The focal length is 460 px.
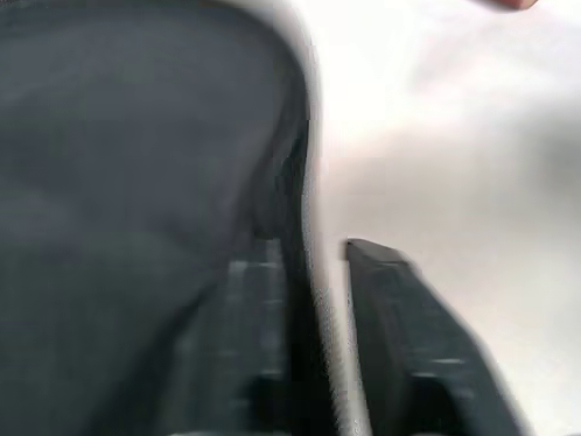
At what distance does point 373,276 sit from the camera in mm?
76

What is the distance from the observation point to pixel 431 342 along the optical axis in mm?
65

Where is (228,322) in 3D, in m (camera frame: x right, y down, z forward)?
(-0.008, 0.014, 0.063)

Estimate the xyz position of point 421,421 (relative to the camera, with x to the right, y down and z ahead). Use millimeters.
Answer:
(17, 27, 62)

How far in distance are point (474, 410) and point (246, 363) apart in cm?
2.8

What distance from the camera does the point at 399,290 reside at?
7.4 cm

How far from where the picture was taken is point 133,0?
0.683ft

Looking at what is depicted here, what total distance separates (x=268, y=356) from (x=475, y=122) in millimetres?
199

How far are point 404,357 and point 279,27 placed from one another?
177 mm

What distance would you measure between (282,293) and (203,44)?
0.15 meters

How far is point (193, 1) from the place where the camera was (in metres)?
0.21

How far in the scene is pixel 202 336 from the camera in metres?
0.06

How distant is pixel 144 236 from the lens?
107mm

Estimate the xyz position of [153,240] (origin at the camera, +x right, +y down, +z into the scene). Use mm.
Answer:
(-32, 5, 106)

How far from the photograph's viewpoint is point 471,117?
228mm

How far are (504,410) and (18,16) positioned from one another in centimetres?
22.3

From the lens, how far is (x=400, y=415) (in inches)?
2.42
